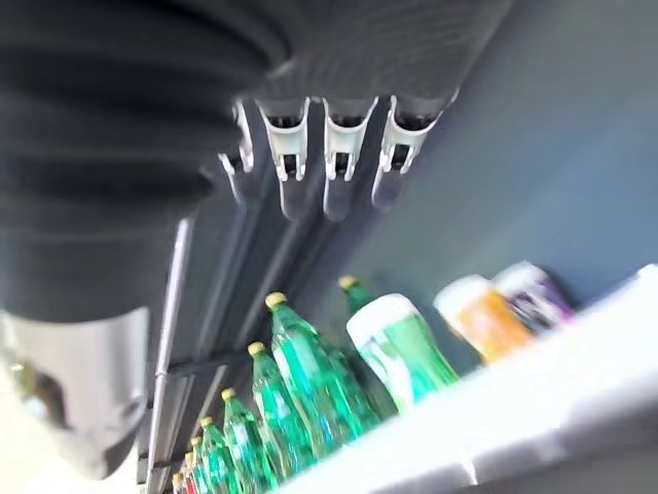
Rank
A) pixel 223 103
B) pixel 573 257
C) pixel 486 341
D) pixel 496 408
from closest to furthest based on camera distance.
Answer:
pixel 223 103, pixel 496 408, pixel 486 341, pixel 573 257

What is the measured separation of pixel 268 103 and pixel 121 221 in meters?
0.078

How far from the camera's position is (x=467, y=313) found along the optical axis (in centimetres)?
32.8

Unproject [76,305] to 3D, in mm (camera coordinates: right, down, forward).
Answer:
(-46, 8, 63)

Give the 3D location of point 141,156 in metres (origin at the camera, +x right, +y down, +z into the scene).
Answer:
(-0.029, -0.018, 0.055)

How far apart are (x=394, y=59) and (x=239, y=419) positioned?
0.800 m

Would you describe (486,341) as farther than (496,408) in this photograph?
Yes

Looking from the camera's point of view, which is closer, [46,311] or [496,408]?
[46,311]

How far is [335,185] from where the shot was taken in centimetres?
17.9

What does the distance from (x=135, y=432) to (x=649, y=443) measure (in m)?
0.230

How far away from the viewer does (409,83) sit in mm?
76

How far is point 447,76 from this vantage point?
76 millimetres

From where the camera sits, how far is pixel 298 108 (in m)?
0.124

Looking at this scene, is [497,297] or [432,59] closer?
[432,59]

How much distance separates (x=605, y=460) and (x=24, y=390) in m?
0.245

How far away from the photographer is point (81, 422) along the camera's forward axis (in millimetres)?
74

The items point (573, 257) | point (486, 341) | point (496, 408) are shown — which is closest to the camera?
point (496, 408)

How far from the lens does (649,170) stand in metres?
0.332

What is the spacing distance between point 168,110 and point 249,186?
170 mm

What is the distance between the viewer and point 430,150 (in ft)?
1.730

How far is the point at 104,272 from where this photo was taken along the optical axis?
61 millimetres

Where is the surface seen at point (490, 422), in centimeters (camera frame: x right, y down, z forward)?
(11.5, 10.4, 21.1)

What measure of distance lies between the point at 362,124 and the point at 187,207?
10.2cm
